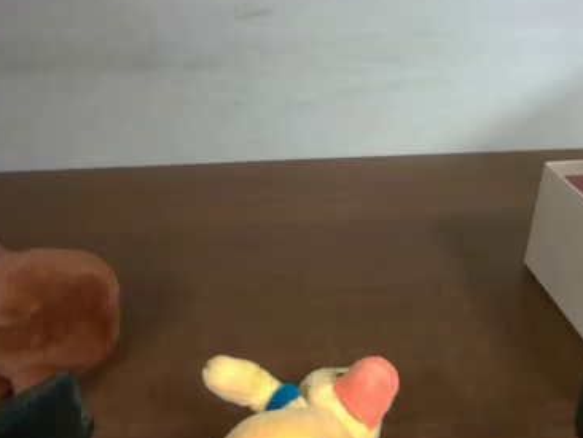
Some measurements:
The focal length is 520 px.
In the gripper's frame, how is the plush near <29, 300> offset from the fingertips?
6.8 inches left, 3.9 inches down, 6.5 inches forward
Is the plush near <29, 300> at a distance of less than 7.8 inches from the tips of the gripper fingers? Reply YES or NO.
NO
